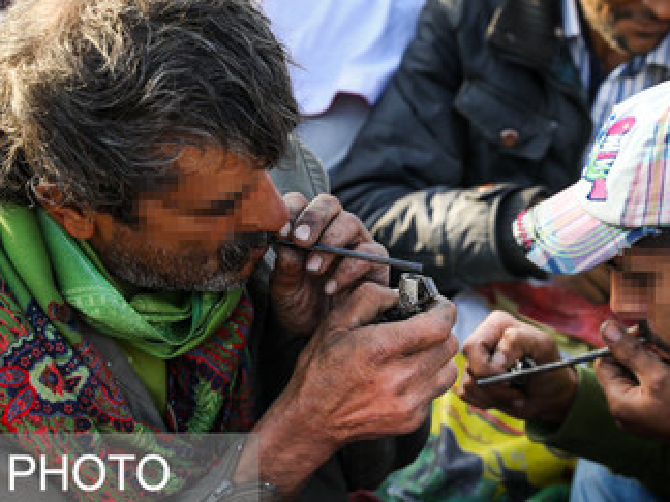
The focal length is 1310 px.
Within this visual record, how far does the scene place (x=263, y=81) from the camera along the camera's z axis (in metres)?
2.09

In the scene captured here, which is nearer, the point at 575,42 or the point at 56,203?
the point at 56,203

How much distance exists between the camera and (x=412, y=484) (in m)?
3.29

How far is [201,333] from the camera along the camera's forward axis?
227 cm

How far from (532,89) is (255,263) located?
1.40 m

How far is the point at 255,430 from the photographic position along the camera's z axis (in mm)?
2259

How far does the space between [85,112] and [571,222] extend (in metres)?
0.93

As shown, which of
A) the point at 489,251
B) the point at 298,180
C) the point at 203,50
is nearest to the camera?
the point at 203,50

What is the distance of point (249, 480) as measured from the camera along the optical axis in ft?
7.22

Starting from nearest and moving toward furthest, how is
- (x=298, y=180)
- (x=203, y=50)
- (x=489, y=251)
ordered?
(x=203, y=50) → (x=298, y=180) → (x=489, y=251)

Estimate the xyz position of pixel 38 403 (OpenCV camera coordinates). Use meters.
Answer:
(-0.48, 0.25, 2.17)

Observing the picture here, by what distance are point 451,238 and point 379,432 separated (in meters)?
1.06

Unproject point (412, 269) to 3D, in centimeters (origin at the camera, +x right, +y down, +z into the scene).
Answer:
(14, 3, 229)

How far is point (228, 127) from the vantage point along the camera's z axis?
2066 millimetres

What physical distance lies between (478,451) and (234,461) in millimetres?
1162

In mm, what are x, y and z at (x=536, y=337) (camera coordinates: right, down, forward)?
(413, 179, 2672)

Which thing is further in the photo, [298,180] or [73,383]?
[298,180]

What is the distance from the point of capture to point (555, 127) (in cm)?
339

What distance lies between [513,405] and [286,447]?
702mm

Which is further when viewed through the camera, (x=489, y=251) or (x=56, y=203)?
(x=489, y=251)

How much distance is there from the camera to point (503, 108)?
3411 millimetres

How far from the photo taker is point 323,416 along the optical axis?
2218 mm

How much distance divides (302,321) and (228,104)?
0.52 meters
